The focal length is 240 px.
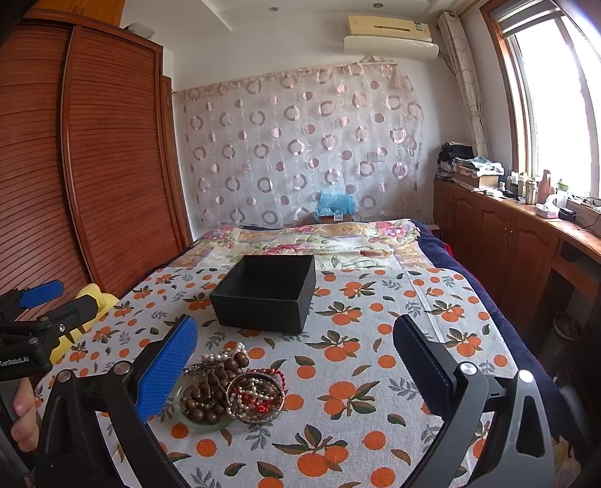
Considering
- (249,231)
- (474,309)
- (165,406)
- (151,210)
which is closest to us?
(165,406)

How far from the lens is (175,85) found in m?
1.852

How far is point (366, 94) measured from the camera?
1782 mm

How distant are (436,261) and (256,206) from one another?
67.17 inches

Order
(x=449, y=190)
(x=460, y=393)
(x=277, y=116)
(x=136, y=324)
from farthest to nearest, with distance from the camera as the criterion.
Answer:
(x=277, y=116)
(x=449, y=190)
(x=136, y=324)
(x=460, y=393)

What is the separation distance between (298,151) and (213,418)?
212.7 centimetres

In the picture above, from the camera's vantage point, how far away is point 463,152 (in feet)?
5.312

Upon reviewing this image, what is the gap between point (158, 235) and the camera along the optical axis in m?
1.196

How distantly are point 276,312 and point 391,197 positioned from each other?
205.0 centimetres

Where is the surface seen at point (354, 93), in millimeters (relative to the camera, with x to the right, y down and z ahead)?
(488, -1348, 1793)

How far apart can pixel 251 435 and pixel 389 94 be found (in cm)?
235.8

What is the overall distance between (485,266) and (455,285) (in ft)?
4.325

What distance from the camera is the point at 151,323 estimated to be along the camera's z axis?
33.5cm

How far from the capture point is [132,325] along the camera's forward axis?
1.075ft

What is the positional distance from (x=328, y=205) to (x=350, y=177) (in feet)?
1.078

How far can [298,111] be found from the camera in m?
1.911

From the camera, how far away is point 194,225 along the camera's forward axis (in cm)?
237.8

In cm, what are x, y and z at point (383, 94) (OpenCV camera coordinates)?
(75.2, -134.9, 175.4)

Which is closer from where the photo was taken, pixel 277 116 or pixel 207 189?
pixel 277 116

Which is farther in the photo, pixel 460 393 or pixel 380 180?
pixel 380 180

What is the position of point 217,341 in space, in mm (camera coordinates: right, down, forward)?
(-114, 135, 297)

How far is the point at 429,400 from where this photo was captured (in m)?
0.062

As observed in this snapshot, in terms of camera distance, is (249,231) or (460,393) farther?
(249,231)
